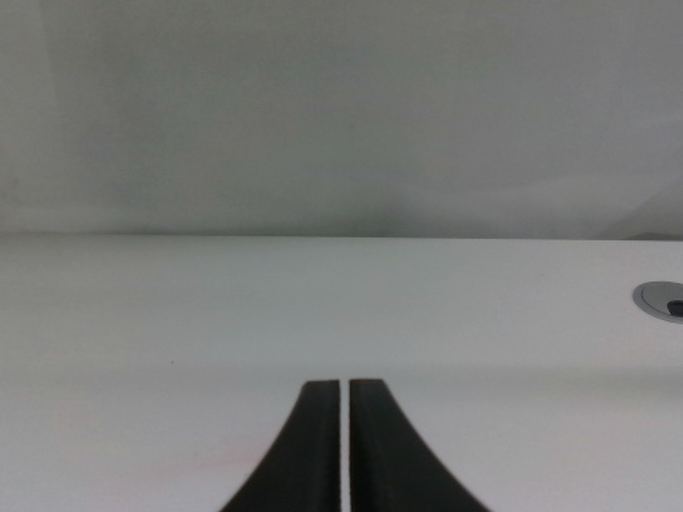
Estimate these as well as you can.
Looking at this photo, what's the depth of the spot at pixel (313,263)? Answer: I'd say 54.9 centimeters.
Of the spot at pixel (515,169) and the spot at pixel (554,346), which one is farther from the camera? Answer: The spot at pixel (515,169), it's more distant.
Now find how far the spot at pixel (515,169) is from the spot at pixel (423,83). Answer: I get 11.9 centimeters.
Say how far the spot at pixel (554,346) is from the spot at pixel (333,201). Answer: The distance is about 24.2 centimeters.
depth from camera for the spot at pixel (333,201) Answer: Looks like 59.5 centimeters.
